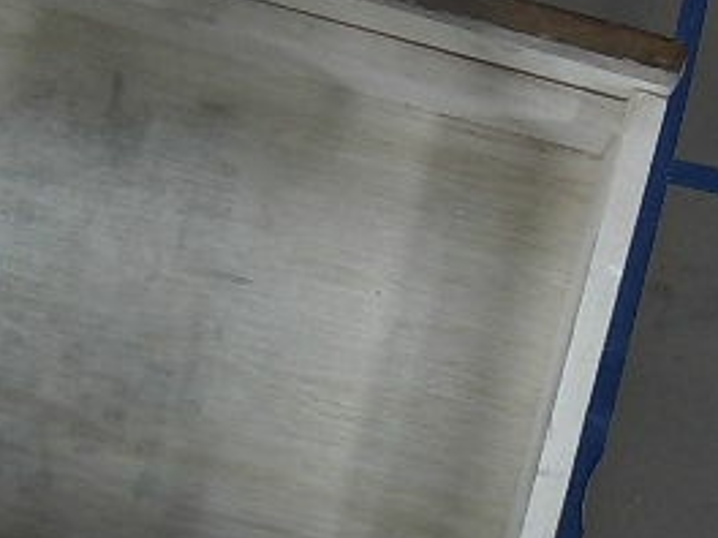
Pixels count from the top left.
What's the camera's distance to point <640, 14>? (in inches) 19.4
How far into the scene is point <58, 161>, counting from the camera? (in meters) 0.397
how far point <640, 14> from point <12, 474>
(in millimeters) 286
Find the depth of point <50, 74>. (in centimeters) 39.8
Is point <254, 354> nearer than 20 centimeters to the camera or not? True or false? false
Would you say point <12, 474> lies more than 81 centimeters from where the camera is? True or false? false
